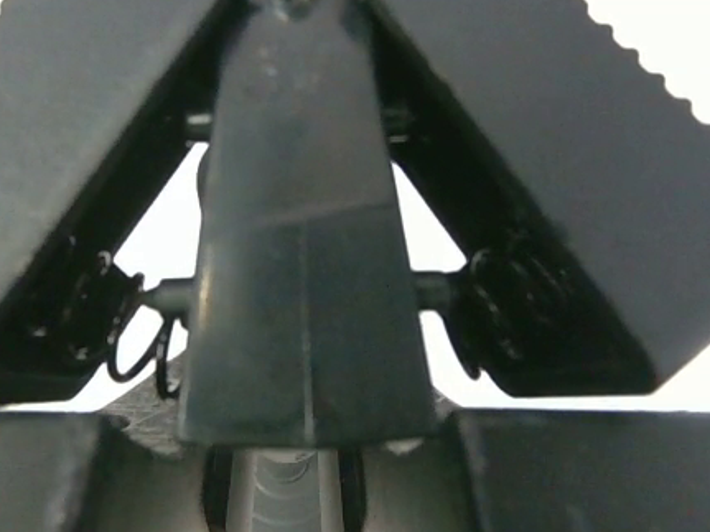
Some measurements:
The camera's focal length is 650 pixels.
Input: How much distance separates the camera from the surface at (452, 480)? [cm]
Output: 3.5
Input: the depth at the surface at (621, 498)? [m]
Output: 0.033
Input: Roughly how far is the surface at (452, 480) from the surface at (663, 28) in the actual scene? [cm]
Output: 32.0
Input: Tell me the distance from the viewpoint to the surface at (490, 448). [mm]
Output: 34
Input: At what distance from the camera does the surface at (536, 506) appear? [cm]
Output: 3.3
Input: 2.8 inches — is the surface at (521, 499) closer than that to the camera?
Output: Yes
